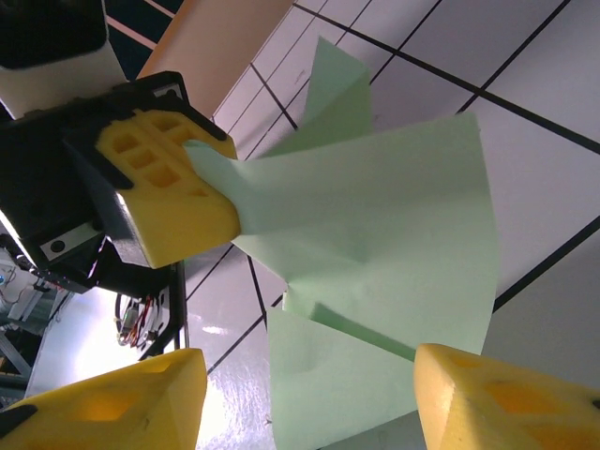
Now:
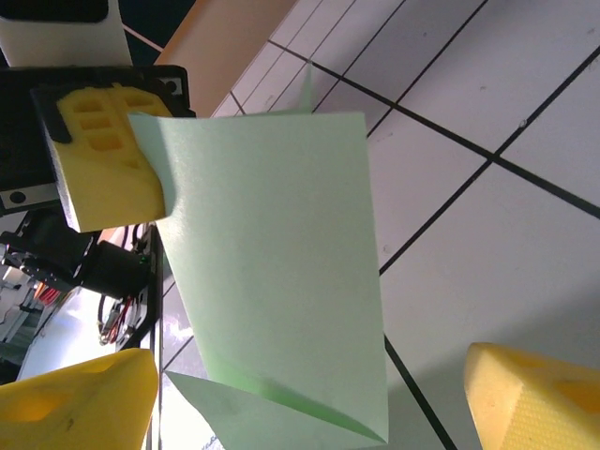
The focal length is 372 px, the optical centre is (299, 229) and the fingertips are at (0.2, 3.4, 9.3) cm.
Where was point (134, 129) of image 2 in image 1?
[193, 161]
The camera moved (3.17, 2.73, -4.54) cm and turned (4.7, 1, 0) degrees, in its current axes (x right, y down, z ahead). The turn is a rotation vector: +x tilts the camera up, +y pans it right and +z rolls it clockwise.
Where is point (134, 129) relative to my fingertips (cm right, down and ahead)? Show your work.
In image 1: (193, 161)
Lens distortion: small
Without the rotation = (193, 161) rotated by (-4.7, -1, 0) degrees = (187, 192)
Shift in y = 192 - 129 = 63 px
Pixels from centre = 192 - 229 = -37 px
Depth = (focal length * move down - pixels from centre * move ahead) / shift = (372 * 2.73 - (-37) * (-4.54)) / 63 = (1015.56 - 167.98) / 63 = 847.58 / 63 = 13.5 cm
Right of the camera = (x - centre x) * depth / focal length = (134 - 299) * 13.5 / 372 = -6.0 cm
Down from the camera = (y - centre y) * depth / focal length = (129 - 229) * 13.5 / 372 = -3.6 cm
From the fingertips = (right, down, depth) - fingertips = (-6.0, -3.6, 13.5) - (0.2, 3.4, 9.3) = (-6.2, -7.0, 4.2) cm
Between the fingers? no
